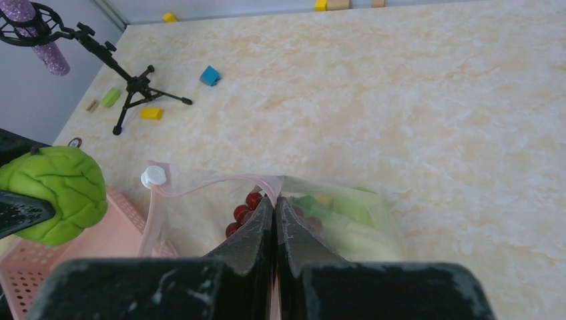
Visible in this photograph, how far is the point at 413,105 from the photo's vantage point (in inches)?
18.74

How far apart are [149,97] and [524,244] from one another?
712mm

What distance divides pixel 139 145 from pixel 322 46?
44.1cm

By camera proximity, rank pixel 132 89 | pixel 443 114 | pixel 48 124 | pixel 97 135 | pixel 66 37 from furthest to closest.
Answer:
pixel 48 124 → pixel 97 135 → pixel 132 89 → pixel 66 37 → pixel 443 114

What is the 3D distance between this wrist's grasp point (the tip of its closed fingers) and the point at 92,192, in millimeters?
146

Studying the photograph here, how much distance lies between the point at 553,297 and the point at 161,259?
45.3 centimetres

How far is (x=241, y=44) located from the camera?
66.7 centimetres

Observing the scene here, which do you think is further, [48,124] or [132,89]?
[48,124]

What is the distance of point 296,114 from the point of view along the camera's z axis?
535mm

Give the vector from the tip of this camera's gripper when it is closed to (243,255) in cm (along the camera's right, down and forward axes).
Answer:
(-0.7, 0.4, -7.3)

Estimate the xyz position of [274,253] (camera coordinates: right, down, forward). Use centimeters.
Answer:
(-0.3, 3.5, 10.9)

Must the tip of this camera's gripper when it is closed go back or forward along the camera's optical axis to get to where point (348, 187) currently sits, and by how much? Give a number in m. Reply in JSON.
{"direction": "forward", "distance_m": 0.295}

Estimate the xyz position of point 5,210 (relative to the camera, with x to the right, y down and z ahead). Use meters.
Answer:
(-0.171, 0.030, 0.175)

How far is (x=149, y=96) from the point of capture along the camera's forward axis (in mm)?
651

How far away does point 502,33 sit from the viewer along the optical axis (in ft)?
1.595

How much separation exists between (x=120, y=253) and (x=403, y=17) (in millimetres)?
694

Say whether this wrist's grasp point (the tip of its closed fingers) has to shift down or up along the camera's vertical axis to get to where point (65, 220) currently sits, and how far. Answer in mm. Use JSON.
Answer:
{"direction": "down", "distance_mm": 19}

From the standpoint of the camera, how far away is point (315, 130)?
509 mm

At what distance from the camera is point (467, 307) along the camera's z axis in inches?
1.19

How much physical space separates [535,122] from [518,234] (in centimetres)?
17.0

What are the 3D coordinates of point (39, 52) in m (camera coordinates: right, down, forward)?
(-0.448, -0.202, 0.524)

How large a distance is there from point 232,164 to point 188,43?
396 mm

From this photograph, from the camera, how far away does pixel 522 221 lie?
14.23 inches

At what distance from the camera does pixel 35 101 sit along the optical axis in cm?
71.7

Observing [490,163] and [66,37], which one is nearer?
[490,163]

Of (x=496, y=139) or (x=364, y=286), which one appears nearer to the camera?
(x=364, y=286)

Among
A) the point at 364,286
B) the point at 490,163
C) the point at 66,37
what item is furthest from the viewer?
the point at 66,37
